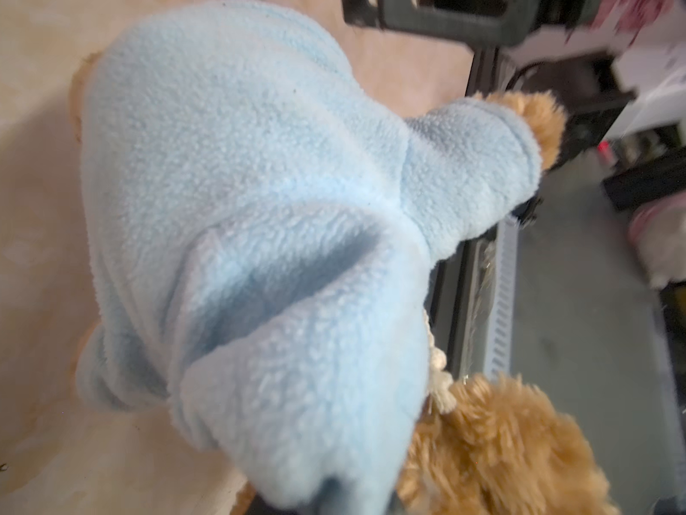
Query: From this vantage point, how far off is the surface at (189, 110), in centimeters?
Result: 6.9cm
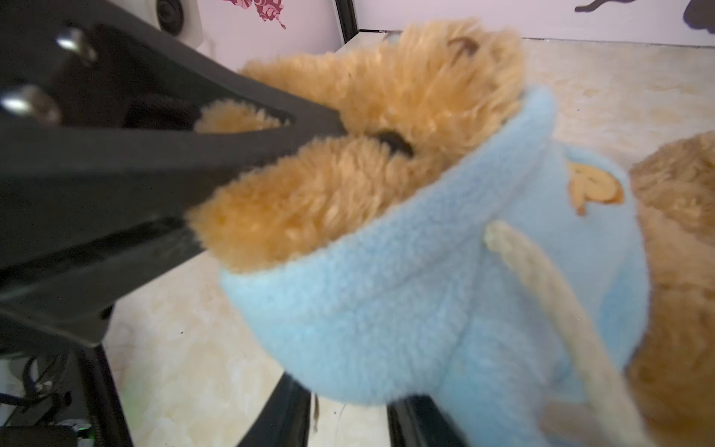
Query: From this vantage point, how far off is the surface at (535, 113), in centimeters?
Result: 6.2cm
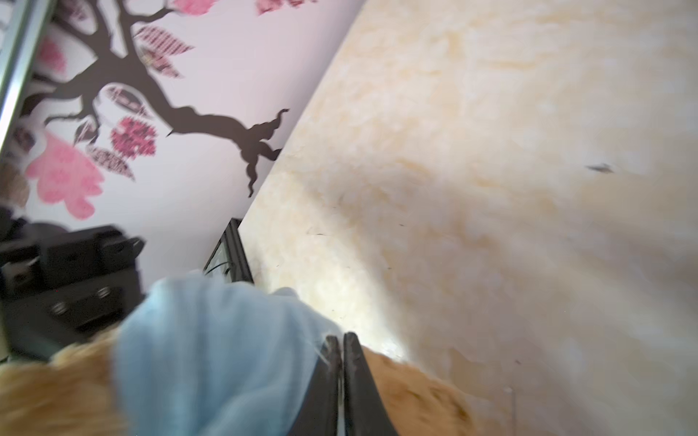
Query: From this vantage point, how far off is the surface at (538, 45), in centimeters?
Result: 25.9cm
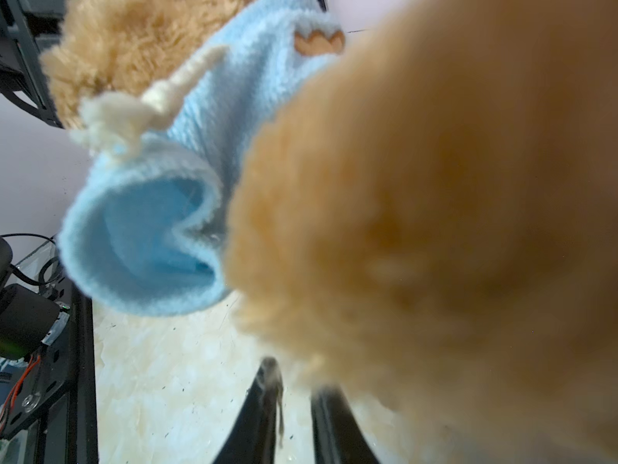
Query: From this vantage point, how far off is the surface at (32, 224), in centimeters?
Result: 48.1cm
